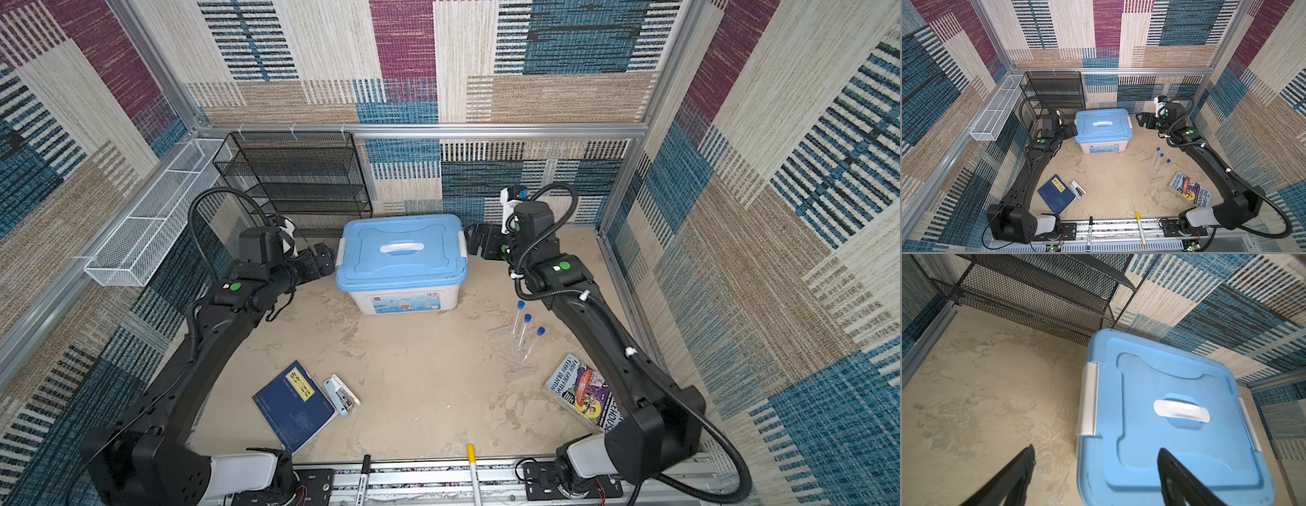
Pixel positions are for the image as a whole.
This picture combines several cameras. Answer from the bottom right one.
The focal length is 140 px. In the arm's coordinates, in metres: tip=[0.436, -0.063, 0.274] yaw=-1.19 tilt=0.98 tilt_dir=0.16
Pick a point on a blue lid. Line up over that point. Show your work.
Blue lid: at (1175, 433)
Where the gripper would land: (1058, 456)
Error right in the image ≈ 0.150 m
Error up in the image ≈ 0.028 m
Image right, in the arm's axes = (cos(yaw), sin(yaw)) = (cos(-1.19), sin(-1.19)) = (0.372, -0.928)
Image up, in the arm's axes = (-sin(yaw), cos(yaw)) = (0.928, 0.372)
Move = error right × image right + error up × image up = 0.150 × (0.372, -0.928) + 0.028 × (0.928, 0.372) = (0.082, -0.129) m
Target = tip + move = (0.436, -0.063) + (0.082, -0.129) = (0.518, -0.192) m
Distance to move = √(0.082² + (-0.129)²) = 0.153 m
Already lined up (within 0.02 m)? 0.153 ≥ 0.02, so no
